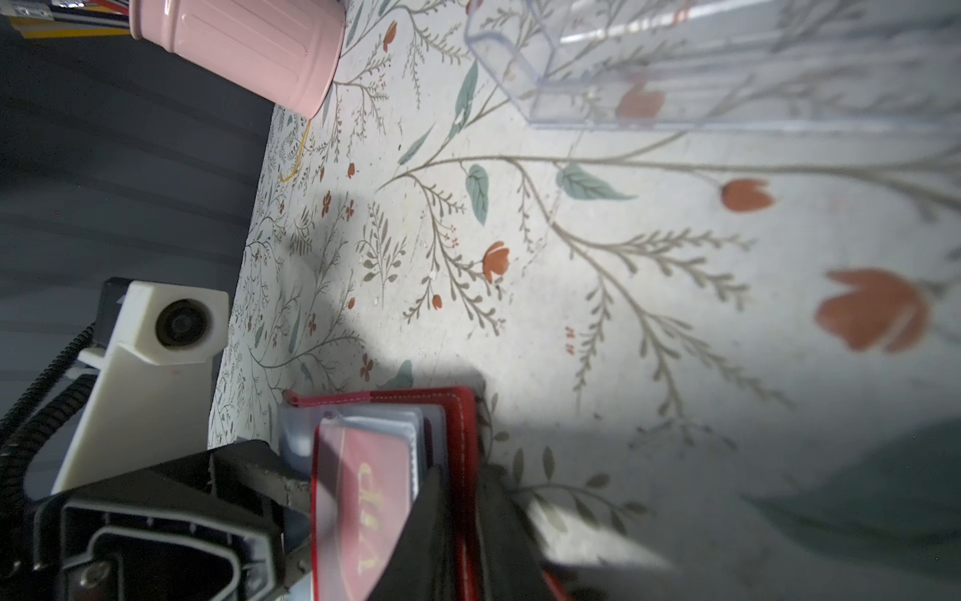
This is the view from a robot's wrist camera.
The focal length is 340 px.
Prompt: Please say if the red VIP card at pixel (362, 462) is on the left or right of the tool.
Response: Left

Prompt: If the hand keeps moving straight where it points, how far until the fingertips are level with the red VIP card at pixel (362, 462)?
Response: Approximately 0.6 cm

